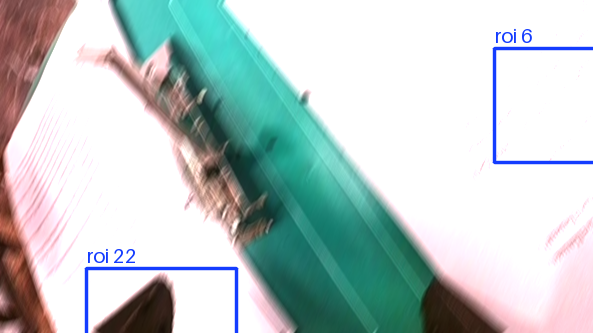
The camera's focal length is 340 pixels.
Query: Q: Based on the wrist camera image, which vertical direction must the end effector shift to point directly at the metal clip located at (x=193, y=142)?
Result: It's up.
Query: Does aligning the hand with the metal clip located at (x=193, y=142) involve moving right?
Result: Nope.
